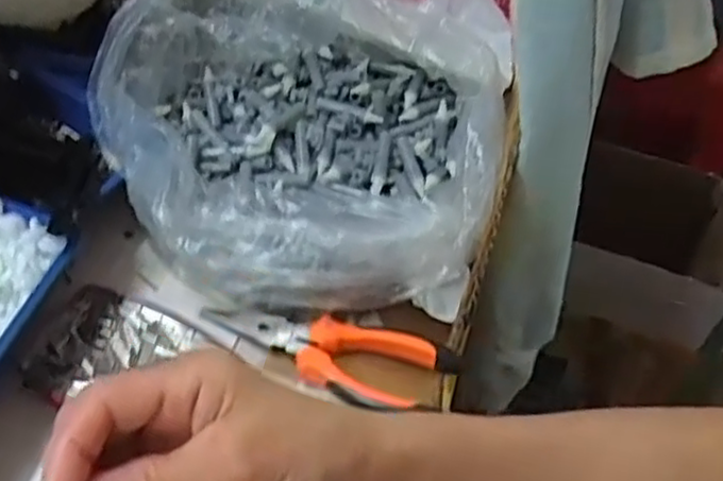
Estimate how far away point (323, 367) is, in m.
0.425
